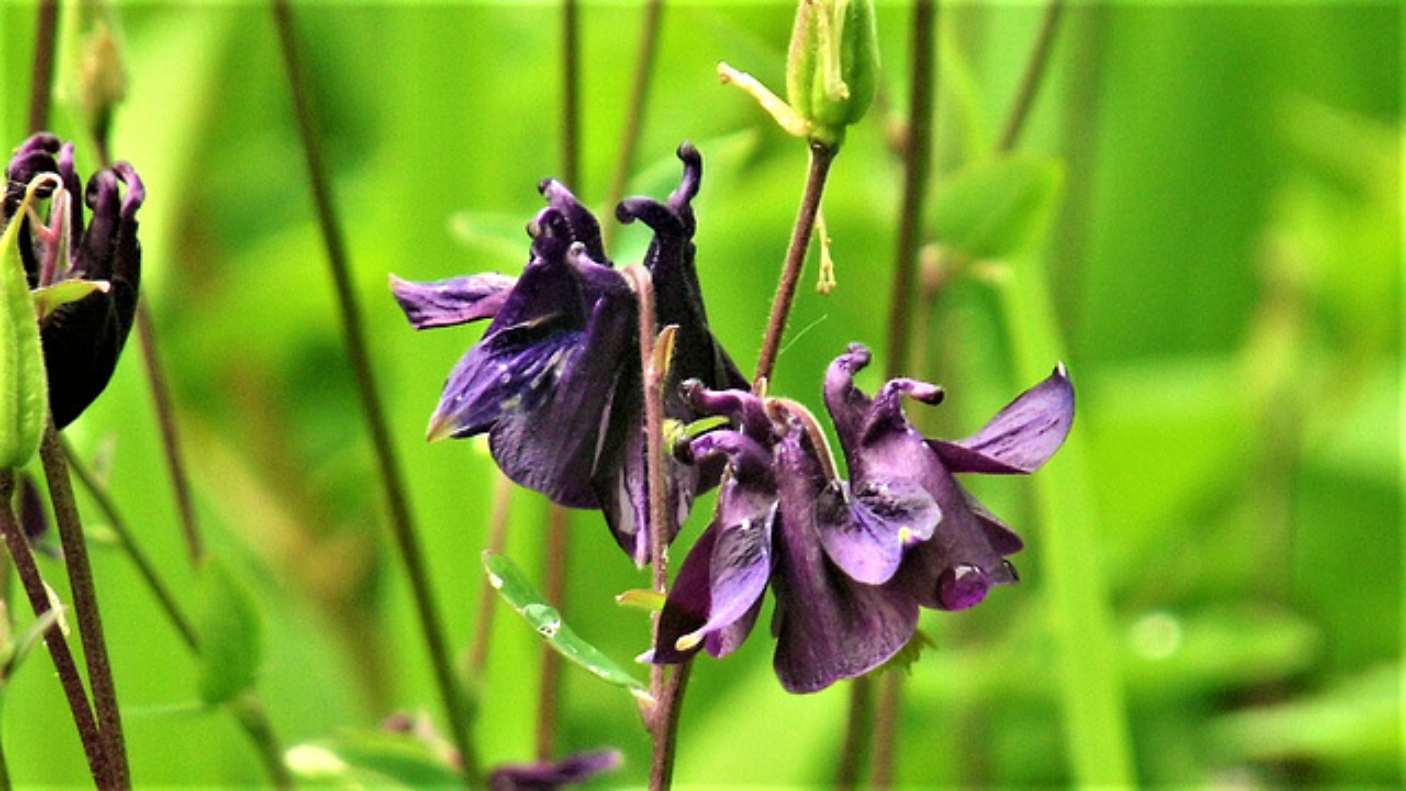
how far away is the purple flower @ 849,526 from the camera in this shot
258 millimetres.

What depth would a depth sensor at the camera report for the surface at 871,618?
258 millimetres.

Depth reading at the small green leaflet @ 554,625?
265 millimetres.

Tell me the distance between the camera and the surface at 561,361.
275 millimetres.

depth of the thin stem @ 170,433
380 millimetres.

